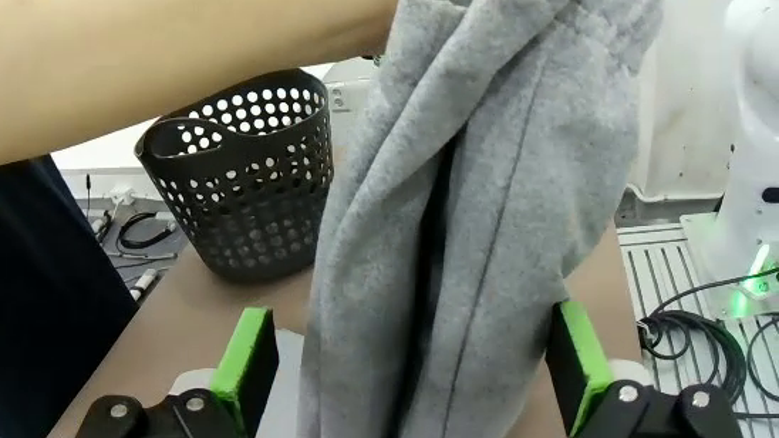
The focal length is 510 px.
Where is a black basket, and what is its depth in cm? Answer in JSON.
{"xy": [240, 164], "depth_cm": 52.7}
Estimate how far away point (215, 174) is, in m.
0.525
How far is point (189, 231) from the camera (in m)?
0.587
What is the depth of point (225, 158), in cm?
51.8
